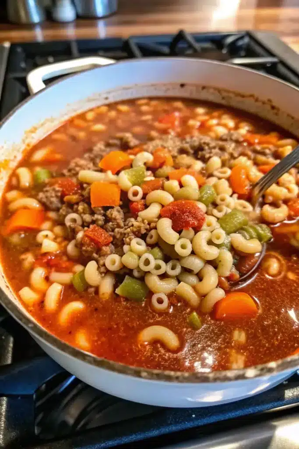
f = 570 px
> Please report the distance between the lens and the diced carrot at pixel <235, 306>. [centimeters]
36.7 centimeters
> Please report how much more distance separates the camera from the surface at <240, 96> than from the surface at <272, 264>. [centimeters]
13.5 centimeters
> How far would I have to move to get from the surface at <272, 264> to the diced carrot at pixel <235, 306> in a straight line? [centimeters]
4.8 centimeters
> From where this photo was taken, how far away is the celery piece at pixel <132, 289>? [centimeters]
37.2 centimeters
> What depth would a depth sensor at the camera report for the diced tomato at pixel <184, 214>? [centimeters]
38.8 centimeters
